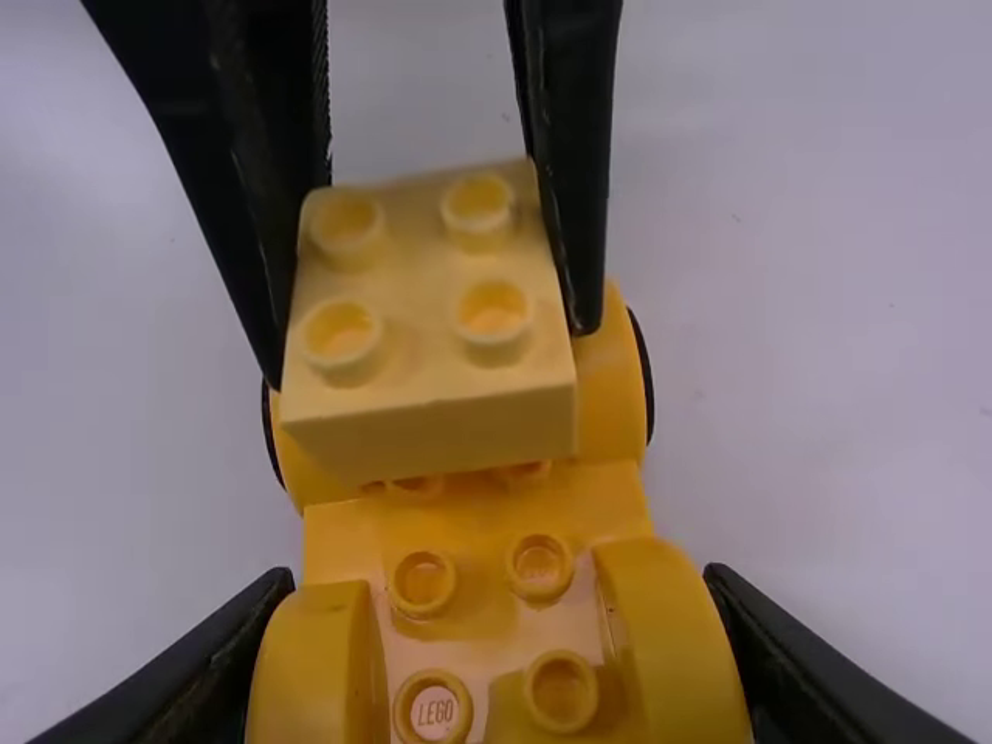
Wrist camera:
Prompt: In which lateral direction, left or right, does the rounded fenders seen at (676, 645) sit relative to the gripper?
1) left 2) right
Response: 2) right

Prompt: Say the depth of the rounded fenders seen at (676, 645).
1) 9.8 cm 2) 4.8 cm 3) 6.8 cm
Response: 3) 6.8 cm

